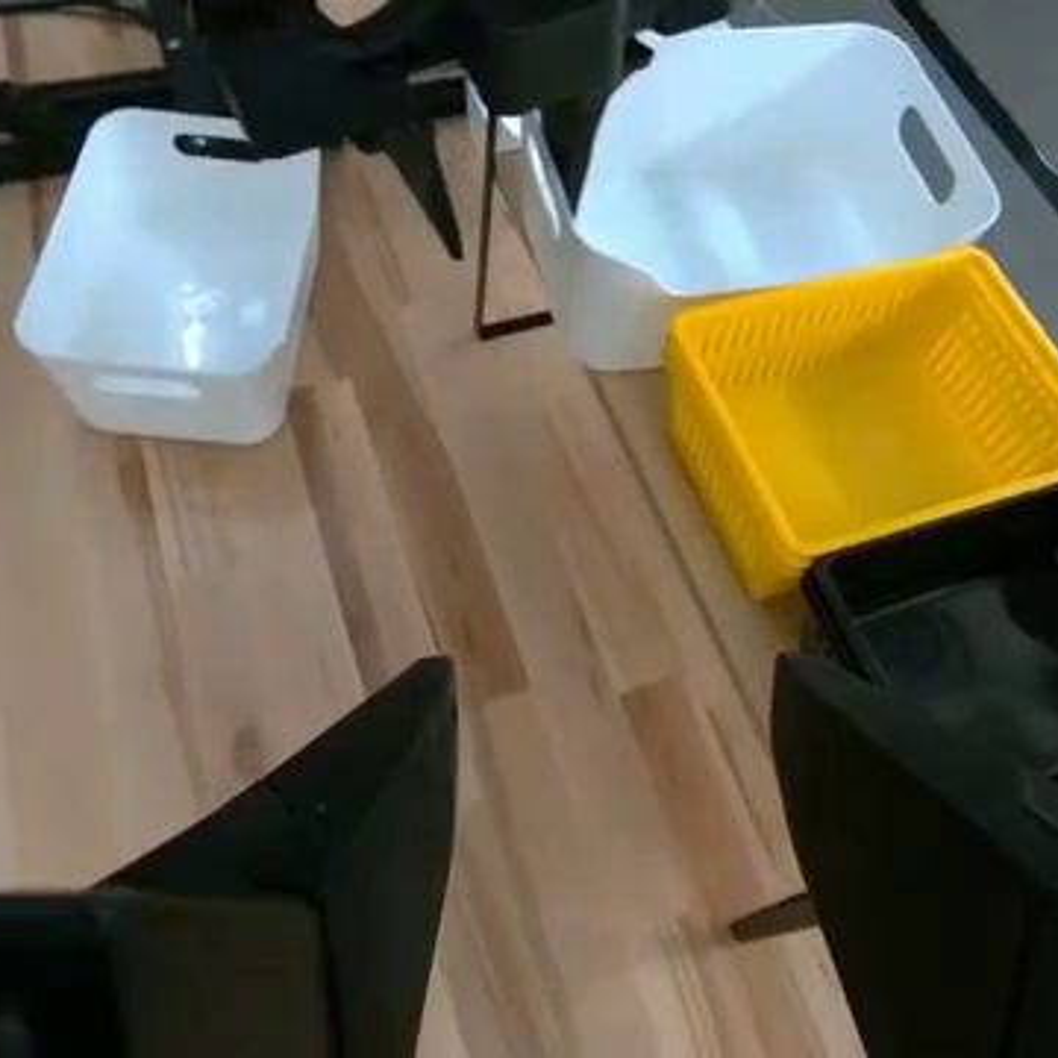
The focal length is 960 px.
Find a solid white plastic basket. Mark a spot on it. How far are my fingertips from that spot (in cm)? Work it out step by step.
Where the fingertips would meet: at (632, 698), depth ≈ 10.9 cm
Solid white plastic basket: at (160, 312), depth ≈ 61.2 cm
Ahead = object depth - fingertip depth = 61.2 - 10.9 = 50.3 cm
Right of the fingertips ≈ -25.6 cm
Down from the fingertips ≈ -16.3 cm
Total distance = √(ahead² + right² + down²) = √(50.3² + (-25.6)² + (-16.3)²) = 58.7 cm
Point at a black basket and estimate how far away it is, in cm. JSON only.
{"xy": [1050, 615], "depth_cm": 39.1}
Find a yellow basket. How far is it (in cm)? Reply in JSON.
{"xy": [880, 398], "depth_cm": 43.9}
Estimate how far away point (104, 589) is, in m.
0.527
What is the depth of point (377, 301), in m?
0.646
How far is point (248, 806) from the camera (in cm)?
6.8
